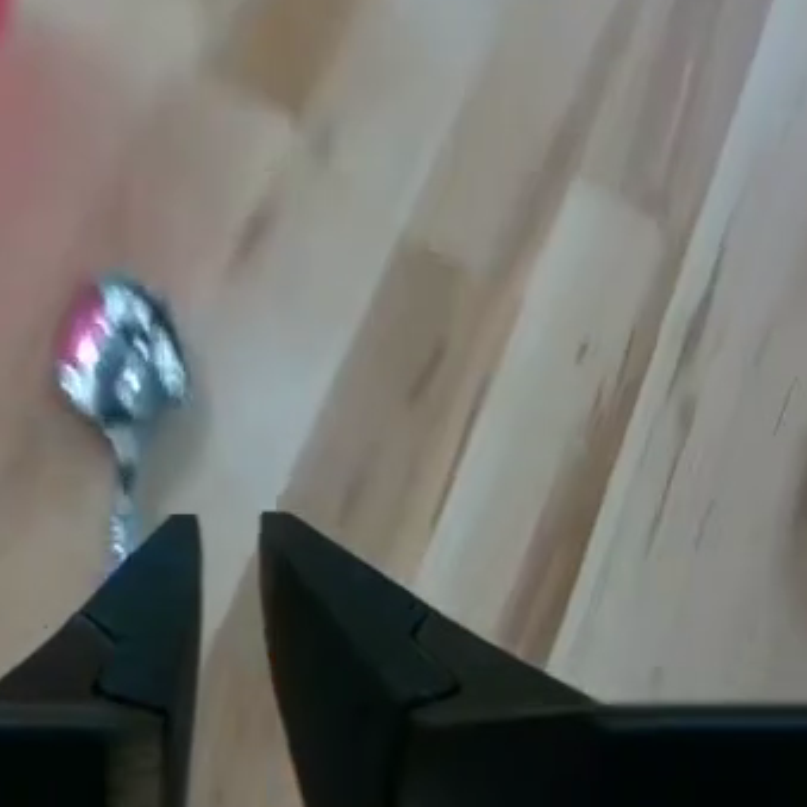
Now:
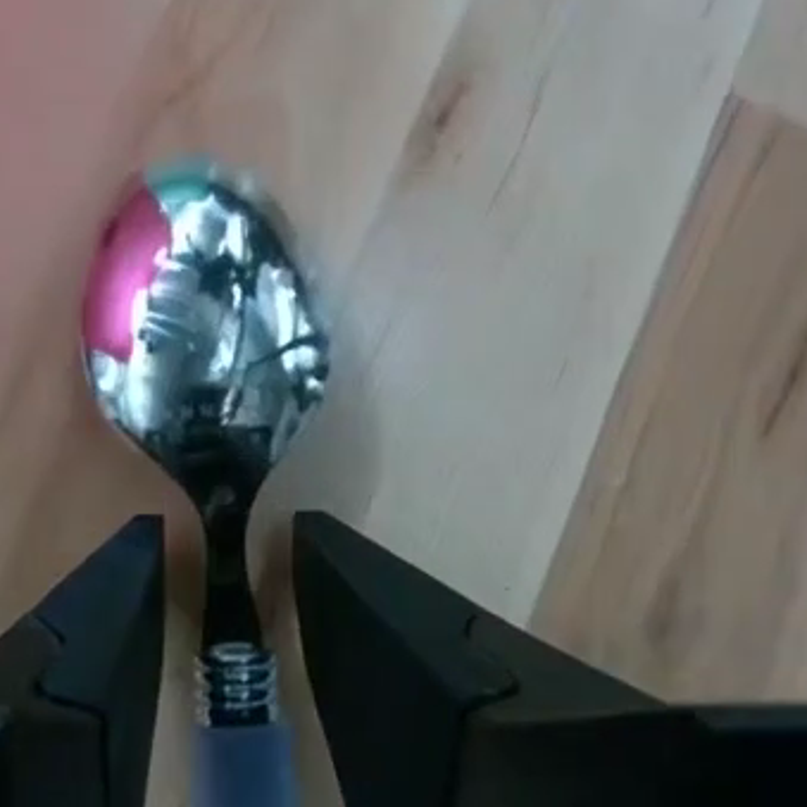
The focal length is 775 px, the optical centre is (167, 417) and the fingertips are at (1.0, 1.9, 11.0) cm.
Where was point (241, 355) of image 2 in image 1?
[141, 373]
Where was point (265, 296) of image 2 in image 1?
[155, 344]
